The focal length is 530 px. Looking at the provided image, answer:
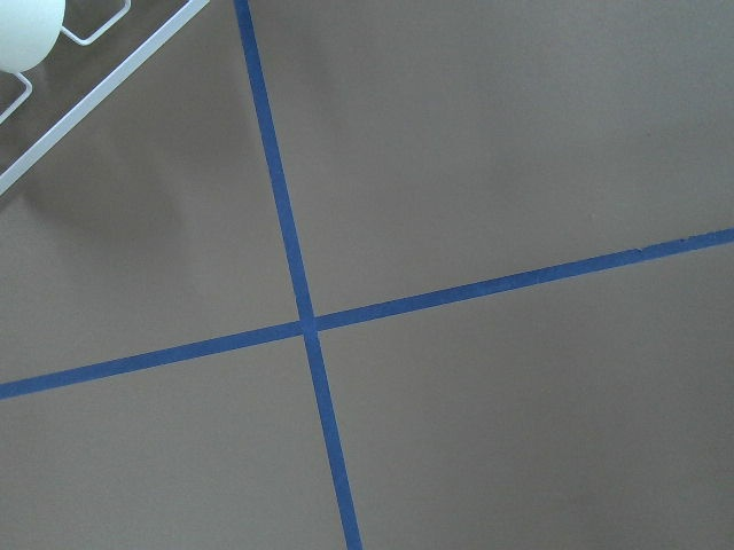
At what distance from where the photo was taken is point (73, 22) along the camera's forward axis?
358 millimetres

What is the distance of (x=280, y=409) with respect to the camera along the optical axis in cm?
35.9

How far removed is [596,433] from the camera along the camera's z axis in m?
0.36

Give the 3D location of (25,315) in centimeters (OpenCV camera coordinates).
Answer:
(-22.9, 2.5, 35.7)

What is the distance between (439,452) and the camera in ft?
1.18

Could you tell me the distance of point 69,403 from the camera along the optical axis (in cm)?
35.6

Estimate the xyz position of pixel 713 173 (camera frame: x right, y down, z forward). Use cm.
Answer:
(24.1, -7.3, 36.9)

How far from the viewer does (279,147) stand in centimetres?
36.3

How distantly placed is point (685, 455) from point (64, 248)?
0.44 meters

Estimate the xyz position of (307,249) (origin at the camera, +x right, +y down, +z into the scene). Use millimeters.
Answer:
(-40, -20, 362)

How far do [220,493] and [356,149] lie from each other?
249 millimetres

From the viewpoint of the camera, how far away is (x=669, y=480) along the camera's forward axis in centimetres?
36.2

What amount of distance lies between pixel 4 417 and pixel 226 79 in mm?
272

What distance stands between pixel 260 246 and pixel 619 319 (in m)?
0.25

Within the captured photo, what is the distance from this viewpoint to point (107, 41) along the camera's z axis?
1.181ft

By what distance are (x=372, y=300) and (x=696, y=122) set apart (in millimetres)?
258

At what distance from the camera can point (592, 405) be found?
1.190 ft

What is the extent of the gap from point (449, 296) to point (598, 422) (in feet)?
0.44
